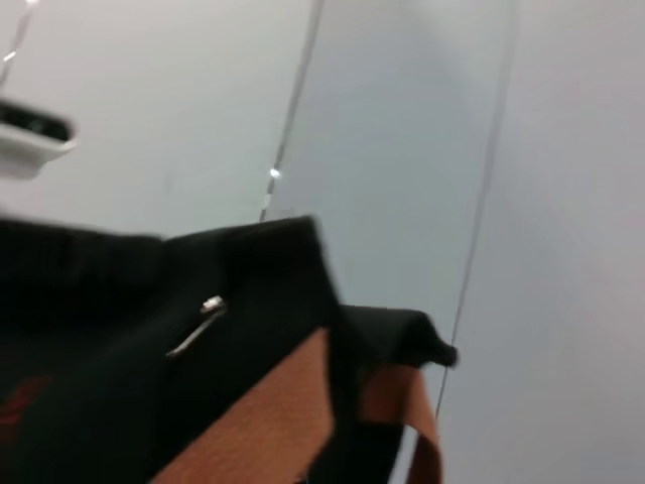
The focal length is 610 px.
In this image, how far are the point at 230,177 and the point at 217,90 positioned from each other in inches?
4.71

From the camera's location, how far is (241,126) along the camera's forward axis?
0.853 metres

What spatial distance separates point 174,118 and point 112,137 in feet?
0.281

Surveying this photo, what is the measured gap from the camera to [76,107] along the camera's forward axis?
74.1cm

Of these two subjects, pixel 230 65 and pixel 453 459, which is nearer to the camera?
pixel 453 459

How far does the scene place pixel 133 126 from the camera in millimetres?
778

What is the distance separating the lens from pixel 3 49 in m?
0.696

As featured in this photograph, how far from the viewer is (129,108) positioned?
775mm

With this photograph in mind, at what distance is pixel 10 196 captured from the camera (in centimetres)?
70.2

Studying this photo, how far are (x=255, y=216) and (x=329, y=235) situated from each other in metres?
0.144

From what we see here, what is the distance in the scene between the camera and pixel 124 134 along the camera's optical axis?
772mm

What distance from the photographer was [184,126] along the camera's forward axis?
814 millimetres

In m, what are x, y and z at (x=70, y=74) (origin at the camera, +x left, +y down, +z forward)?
(0.310, -0.203, 0.737)

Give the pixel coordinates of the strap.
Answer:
[263,413]

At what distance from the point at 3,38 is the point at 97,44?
10.3cm

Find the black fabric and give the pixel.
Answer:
[92,334]

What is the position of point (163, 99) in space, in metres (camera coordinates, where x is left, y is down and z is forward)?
(0.215, -0.188, 0.799)

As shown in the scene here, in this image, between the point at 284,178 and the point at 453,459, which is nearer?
the point at 453,459
